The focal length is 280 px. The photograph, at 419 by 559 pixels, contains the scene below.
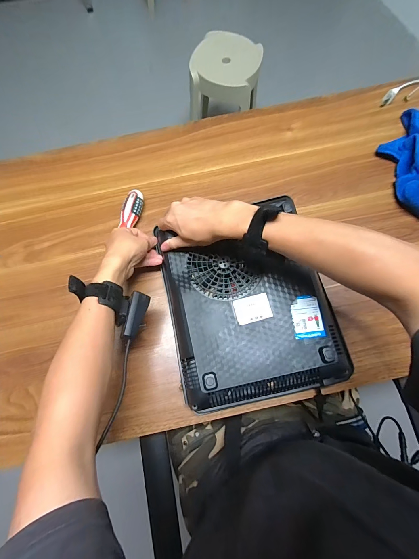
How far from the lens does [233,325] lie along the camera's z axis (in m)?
0.43

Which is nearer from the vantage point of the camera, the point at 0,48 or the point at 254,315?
the point at 254,315

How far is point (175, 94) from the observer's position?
2.07m

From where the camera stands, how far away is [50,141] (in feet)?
7.09

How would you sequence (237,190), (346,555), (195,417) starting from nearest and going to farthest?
(346,555) < (195,417) < (237,190)

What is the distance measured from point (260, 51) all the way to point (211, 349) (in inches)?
45.88

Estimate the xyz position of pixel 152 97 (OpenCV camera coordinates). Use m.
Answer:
(-0.429, -1.364, 2.107)

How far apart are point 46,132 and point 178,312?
237.4cm

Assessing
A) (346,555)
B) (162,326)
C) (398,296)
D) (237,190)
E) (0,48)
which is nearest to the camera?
(346,555)

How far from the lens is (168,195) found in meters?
0.56

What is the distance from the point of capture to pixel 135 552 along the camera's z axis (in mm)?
463

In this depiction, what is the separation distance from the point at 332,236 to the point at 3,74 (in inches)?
102.10

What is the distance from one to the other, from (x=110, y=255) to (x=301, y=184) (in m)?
0.40

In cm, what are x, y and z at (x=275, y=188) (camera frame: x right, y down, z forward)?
(13.3, -18.4, 57.1)

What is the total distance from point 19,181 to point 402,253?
678 mm

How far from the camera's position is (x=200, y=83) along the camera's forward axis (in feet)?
3.48

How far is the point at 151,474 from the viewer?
0.51 metres

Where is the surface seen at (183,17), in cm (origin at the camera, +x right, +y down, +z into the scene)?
(-17.2, -170.5, 184.6)

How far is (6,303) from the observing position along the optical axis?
493 mm

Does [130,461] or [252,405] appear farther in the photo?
[130,461]

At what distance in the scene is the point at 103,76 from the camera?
6.624ft

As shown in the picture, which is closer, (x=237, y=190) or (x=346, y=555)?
(x=346, y=555)

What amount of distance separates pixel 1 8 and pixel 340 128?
2.34 m
